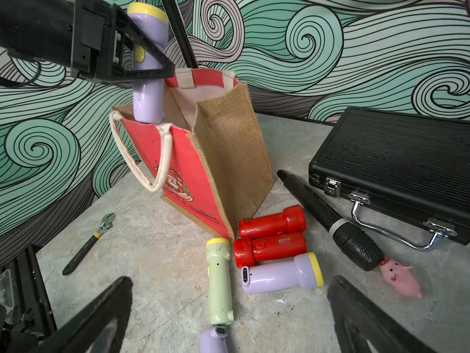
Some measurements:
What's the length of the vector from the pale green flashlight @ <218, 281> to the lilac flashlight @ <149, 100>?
The distance is about 28.1 cm.
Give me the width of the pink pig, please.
Somewhere near 3.1 cm.
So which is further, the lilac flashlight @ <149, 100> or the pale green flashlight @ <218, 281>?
The pale green flashlight is deeper.
